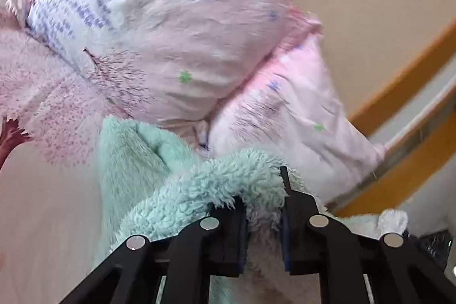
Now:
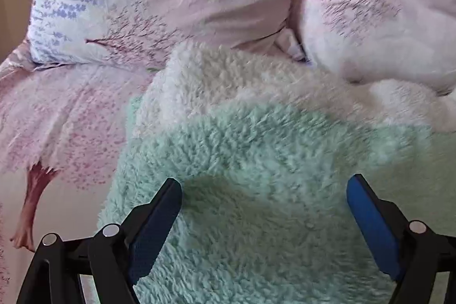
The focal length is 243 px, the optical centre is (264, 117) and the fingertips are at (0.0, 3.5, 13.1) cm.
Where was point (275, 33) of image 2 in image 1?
[197, 120]
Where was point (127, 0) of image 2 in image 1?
[131, 46]
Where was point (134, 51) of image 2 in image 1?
[112, 82]
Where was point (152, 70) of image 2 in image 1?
[110, 101]
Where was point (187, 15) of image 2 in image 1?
[159, 83]
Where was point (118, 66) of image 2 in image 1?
[88, 82]
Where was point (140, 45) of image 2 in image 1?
[119, 82]
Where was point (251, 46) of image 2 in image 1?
[181, 123]
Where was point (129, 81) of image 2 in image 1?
[93, 99]
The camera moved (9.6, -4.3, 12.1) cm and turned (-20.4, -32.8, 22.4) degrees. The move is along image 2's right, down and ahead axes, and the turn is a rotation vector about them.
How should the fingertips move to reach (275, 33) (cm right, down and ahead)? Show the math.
Match in image 1: (197, 120)
Lens distortion: too large to triangulate
Depth by eye: about 32.2 cm
Right of the camera: about 1.5 cm
Down from the camera: about -11.7 cm
Offset = (right, down, depth) - fingertips = (1.5, -11.7, 32.2) - (0.0, 3.5, 13.1) = (1.5, -15.2, 19.1) cm
Would closing now pinch that exact spot? no
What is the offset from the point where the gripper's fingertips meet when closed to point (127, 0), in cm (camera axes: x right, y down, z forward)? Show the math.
Match in image 1: (131, 46)
Lens distortion: significant, but it mostly cancels in the depth
With the camera's turn undone = (131, 46) rotated by (20.4, 32.8, -22.4) degrees = (240, -9)
Disparity in x = 240 - 127 = 113 px
Pixels from centre = 240 - 264 = -24 px
Depth = (focal length * move right - pixels from centre * move ahead) / disparity = (243 * 9.6 - (-24) * 12.1) / 113 = (2332.8 - (-290.4)) / 113 = 2623.2 / 113 = 23.2 cm
Right of the camera: about -16.5 cm
Down from the camera: about -14.0 cm
Offset = (right, down, depth) - fingertips = (-16.5, -14.0, 23.2) - (0.0, 3.5, 13.1) = (-16.5, -17.5, 10.1) cm
Would closing now pinch that exact spot? no
